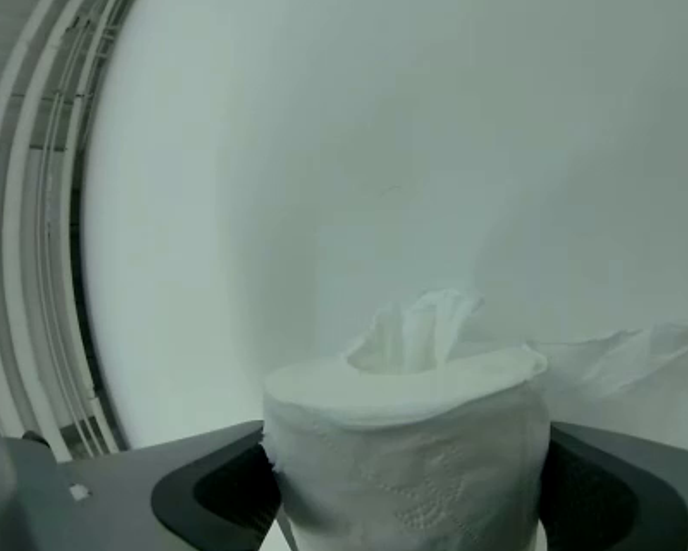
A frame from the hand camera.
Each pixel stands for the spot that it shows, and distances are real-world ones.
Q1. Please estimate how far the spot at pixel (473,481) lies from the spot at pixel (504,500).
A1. 1.7 centimetres

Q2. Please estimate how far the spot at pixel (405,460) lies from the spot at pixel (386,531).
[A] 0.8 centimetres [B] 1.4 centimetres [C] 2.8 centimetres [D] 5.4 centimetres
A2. C

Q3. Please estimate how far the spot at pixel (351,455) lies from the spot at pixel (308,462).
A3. 1.7 centimetres

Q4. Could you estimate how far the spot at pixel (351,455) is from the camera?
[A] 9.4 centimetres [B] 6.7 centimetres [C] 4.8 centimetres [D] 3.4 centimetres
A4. B

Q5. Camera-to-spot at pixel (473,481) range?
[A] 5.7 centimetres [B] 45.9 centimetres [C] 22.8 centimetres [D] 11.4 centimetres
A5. A

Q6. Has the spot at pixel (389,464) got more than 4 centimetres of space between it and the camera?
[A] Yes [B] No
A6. A

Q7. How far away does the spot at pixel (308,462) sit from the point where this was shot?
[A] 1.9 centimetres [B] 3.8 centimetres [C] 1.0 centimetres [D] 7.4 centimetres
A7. D

